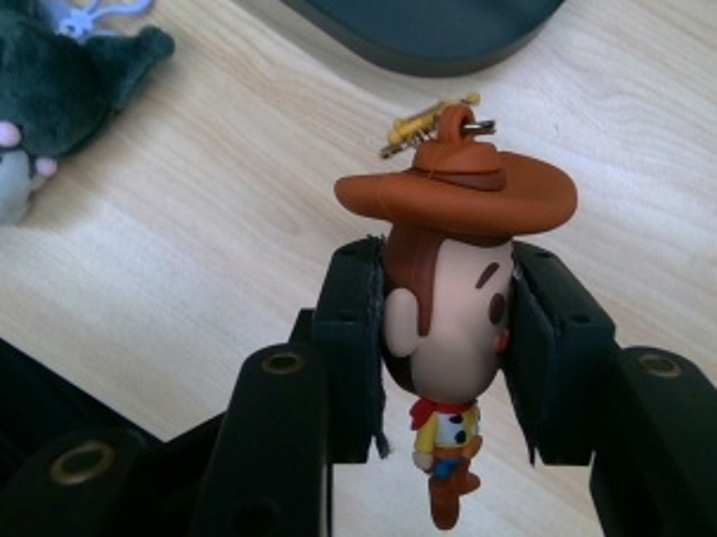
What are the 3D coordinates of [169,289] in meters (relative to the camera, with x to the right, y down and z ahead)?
(-0.100, 0.011, 0.282)

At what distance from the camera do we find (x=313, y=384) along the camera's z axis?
6.8 cm

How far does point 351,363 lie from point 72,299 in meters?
0.258

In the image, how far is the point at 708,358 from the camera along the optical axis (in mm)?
267

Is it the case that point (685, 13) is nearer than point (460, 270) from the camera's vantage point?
No

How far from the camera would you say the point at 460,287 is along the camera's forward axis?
8.2 centimetres

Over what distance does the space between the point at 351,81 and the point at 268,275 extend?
0.111m

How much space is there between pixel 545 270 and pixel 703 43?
260mm

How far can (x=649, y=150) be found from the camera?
0.263m

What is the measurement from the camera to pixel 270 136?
0.901 feet

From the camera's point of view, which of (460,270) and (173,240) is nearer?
(460,270)

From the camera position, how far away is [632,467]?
6.0cm

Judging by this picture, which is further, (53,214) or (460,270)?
(53,214)

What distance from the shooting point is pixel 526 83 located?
0.266m

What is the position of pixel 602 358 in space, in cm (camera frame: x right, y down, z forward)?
(3.5, 1.3, 7.2)

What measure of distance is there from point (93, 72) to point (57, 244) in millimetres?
94

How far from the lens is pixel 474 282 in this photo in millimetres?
83
